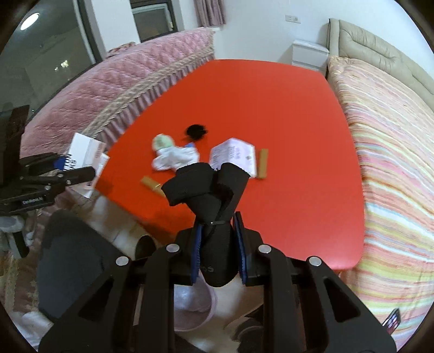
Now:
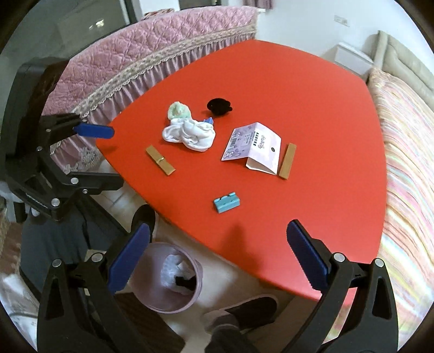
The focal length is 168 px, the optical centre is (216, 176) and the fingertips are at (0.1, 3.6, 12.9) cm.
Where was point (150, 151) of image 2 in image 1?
[145, 181]
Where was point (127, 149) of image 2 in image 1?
[123, 184]
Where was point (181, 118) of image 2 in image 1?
[166, 148]
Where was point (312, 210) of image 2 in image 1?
[292, 198]
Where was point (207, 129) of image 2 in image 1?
[190, 152]
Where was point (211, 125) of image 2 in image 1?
[193, 149]
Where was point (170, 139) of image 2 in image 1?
[161, 168]
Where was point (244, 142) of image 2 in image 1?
[223, 157]
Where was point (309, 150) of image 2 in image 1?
[280, 150]
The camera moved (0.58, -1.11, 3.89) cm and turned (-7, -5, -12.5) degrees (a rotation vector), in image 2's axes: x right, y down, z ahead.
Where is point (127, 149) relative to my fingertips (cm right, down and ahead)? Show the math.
In image 1: (123, 184)
Lens distortion: noticeable, but triangulation still works here
Without the rotation = (123, 184) rotated by (7, 5, 12.5) degrees = (143, 146)
Disparity in x = 143 - 127 = 16 px
Pixels from centre = 143 - 216 = -73 px
Depth = (focal length * move right - pixels from centre * move ahead) / disparity = (168 * 0.58 - (-73) * 3.89) / 16 = (97.44 - (-283.97)) / 16 = 381.41 / 16 = 23.8 cm
Right of the camera ≈ -14.4 cm
Down from the camera ≈ -4.3 cm
From the fingertips = (right, down, depth) - fingertips = (-14.4, -4.3, 23.8) - (0.1, 3.6, 12.9) = (-14.5, -7.9, 10.9) cm
Between the fingers? no
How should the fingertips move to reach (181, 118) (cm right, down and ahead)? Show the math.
In image 1: (166, 148)
Lens distortion: too large to triangulate
Depth ≈ 22.5 cm
Right of the camera ≈ -5.0 cm
Down from the camera ≈ -8.2 cm
From the fingertips = (right, down, depth) - fingertips = (-5.0, -8.2, 22.5) - (0.1, 3.6, 12.9) = (-5.1, -11.8, 9.6) cm
Between the fingers? no
